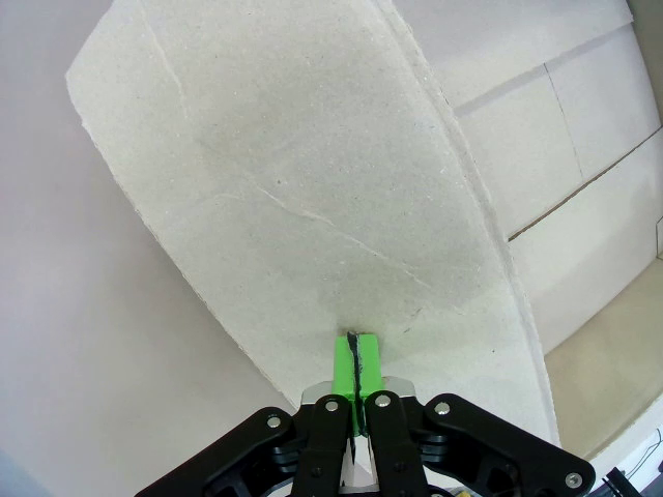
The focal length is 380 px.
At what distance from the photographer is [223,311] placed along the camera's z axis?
14.3 centimetres

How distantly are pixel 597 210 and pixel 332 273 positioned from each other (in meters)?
0.236

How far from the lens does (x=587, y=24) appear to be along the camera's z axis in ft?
0.617

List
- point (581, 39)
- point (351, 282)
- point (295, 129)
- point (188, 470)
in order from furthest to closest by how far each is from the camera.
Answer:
point (581, 39), point (351, 282), point (295, 129), point (188, 470)

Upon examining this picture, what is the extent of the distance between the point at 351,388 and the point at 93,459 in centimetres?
29.7

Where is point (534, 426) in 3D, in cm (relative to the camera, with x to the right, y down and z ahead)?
(10.6, 8.9, 16.0)

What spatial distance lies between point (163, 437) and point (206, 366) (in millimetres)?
87

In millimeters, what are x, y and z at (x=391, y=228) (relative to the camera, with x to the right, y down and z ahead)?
(20, -8, 121)

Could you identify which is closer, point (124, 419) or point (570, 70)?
point (570, 70)

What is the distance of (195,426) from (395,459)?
22.5cm

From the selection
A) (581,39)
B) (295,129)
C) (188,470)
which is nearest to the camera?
(188,470)

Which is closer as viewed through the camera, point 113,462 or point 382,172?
point 382,172

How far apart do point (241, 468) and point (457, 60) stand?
0.220 metres

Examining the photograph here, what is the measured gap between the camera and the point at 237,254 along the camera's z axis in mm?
132

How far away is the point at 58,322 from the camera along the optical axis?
0.682ft

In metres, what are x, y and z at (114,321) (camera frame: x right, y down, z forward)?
(-0.140, 0.044, 0.214)

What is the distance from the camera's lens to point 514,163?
21.6 centimetres

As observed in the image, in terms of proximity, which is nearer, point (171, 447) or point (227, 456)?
point (227, 456)

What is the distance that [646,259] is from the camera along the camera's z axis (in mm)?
265

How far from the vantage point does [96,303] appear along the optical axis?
208mm

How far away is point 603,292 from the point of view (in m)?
0.265

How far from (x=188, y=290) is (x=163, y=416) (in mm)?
111

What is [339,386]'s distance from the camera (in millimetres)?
111
